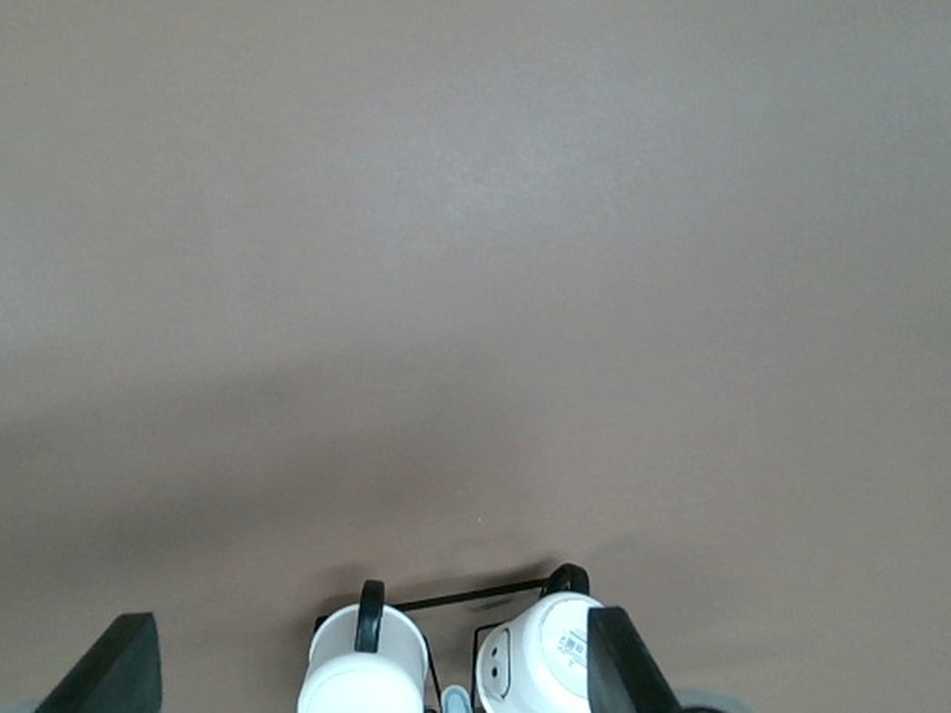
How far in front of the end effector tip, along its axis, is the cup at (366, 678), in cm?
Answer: Close to 31 cm.
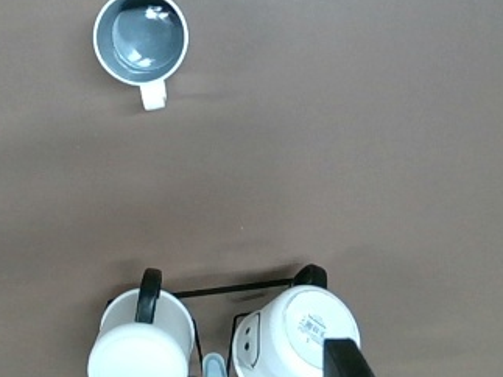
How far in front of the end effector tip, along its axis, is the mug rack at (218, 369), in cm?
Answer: Close to 36 cm.
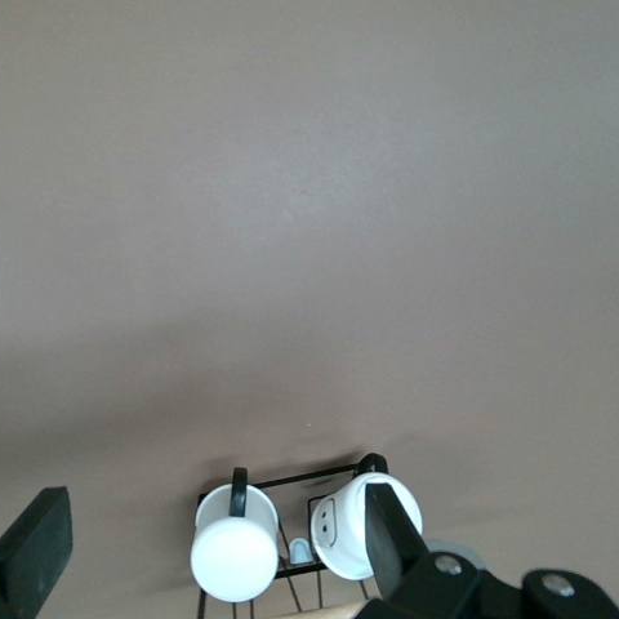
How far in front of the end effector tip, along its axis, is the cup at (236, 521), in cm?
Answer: Close to 32 cm.
